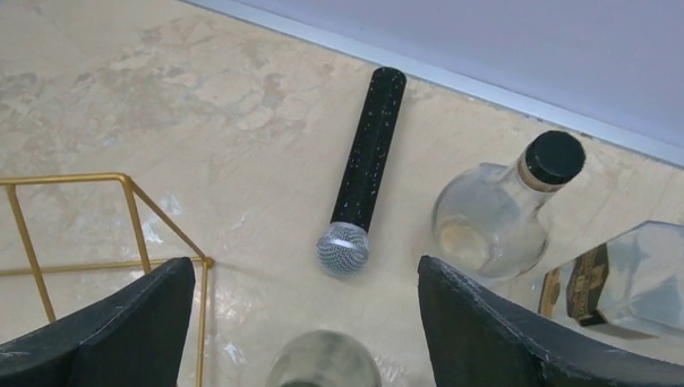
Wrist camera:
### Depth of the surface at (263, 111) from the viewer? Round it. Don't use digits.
Fifty-six centimetres.

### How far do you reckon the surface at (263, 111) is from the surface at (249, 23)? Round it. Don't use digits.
Thirteen centimetres.

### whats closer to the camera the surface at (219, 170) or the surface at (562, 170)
The surface at (562, 170).

